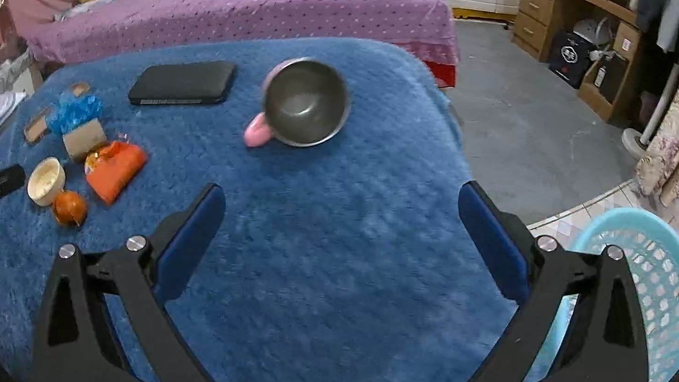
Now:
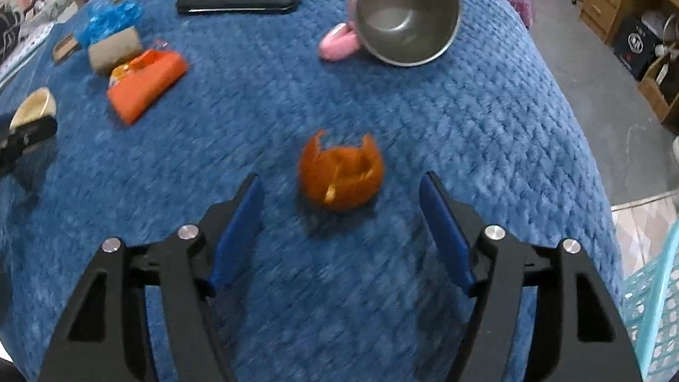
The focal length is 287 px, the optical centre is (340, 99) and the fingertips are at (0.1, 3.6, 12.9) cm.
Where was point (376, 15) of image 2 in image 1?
[287, 103]
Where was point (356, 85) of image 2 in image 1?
[273, 165]
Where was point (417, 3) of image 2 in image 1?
[317, 91]
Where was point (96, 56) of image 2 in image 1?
[70, 146]
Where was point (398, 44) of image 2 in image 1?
[301, 129]
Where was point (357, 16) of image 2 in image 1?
[267, 112]
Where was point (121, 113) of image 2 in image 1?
[100, 195]
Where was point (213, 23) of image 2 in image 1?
[161, 114]
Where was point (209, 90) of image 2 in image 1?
[166, 176]
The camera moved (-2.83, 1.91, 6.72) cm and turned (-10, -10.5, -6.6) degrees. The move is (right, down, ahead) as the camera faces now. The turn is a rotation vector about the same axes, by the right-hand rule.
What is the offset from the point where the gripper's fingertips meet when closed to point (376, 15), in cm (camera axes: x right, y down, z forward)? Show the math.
Same point in image 1: (287, 103)
Lens distortion: too large to triangulate
Depth by eye ~ 22.9 cm
Right of the camera ~ 3.0 cm
Down from the camera ~ -7.0 cm
Offset = (right, down, depth) - fingertips = (3.0, -7.0, 22.9) - (0.1, 3.6, 12.9) = (2.9, -10.6, 10.0) cm
Between the fingers? no
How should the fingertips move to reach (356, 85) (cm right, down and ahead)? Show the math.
Same point in image 1: (273, 165)
Lens distortion: too large to triangulate
Depth by eye ~ 18.6 cm
Right of the camera = (x - centre x) * depth / focal length = (356 - 340) * 18.6 / 287 = 1.0 cm
Down from the camera = (y - centre y) * depth / focal length = (85 - 99) * 18.6 / 287 = -0.9 cm
Offset = (right, down, depth) - fingertips = (1.0, -0.9, 18.6) - (0.1, 3.6, 12.9) = (0.9, -4.5, 5.7) cm
Between the fingers? no
